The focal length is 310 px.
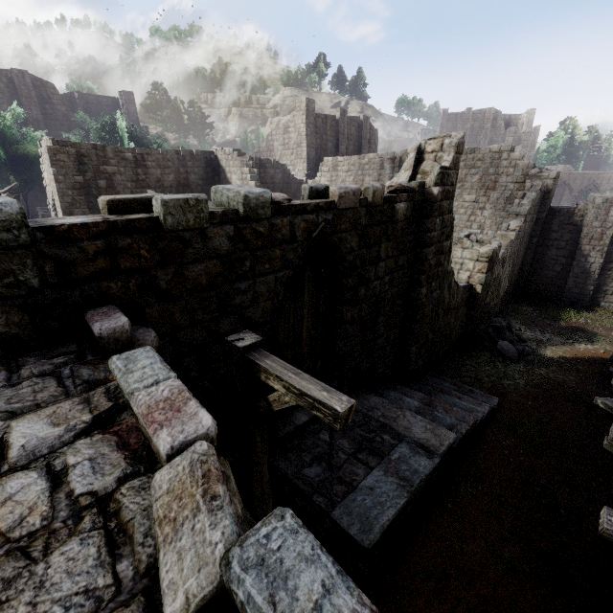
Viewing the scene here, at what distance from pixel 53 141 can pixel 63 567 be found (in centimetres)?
2253

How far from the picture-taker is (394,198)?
655 centimetres

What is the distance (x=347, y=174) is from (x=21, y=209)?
88.7 feet

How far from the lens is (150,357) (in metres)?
2.16

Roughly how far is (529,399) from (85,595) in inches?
485

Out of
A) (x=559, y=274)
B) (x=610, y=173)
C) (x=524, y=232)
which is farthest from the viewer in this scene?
(x=610, y=173)

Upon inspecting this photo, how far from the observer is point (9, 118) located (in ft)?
80.0

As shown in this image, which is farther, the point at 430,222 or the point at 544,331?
the point at 544,331

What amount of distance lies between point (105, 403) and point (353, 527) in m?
4.37

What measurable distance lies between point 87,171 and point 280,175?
49.5 feet

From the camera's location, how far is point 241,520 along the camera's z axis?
4.25 ft

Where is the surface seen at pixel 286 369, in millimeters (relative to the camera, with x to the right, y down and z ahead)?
(-186, 596, 2910)

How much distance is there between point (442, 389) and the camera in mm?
9500

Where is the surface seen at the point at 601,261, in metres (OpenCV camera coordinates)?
(17.09, -2.58, 17.78)

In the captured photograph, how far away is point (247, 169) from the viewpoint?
68.3 ft

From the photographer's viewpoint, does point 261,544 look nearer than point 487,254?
Yes

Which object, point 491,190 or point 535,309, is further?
point 491,190

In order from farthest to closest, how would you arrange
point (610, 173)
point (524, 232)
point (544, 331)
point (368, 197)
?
point (610, 173) > point (524, 232) > point (544, 331) > point (368, 197)

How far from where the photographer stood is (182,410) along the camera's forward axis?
166 centimetres

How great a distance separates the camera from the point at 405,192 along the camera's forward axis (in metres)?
7.03

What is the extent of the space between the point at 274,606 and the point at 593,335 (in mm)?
19661

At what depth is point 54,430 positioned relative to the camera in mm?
1886

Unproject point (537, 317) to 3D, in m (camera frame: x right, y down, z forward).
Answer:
(12.84, 0.61, 17.02)
